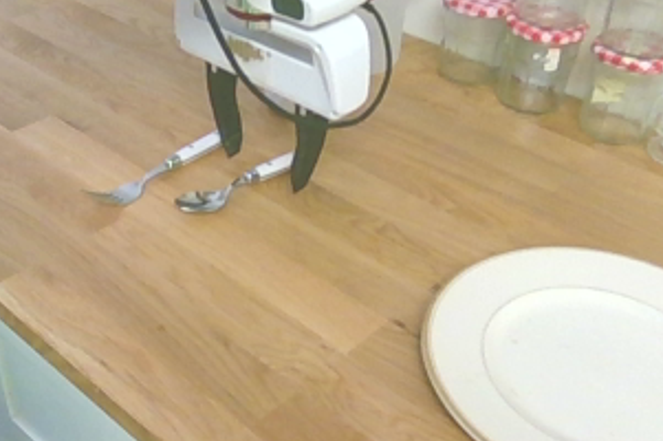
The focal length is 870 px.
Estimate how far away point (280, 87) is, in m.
0.708
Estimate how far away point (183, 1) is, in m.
0.748
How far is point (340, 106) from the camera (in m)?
0.669
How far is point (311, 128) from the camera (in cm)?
72.3
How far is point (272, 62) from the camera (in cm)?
70.2
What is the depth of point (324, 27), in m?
0.642
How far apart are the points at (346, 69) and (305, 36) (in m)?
0.040
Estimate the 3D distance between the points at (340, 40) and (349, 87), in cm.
3.8
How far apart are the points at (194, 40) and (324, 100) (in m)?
0.154
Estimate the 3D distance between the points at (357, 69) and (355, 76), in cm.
0.5
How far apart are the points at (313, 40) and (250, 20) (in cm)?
6.6
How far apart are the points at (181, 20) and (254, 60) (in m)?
0.092
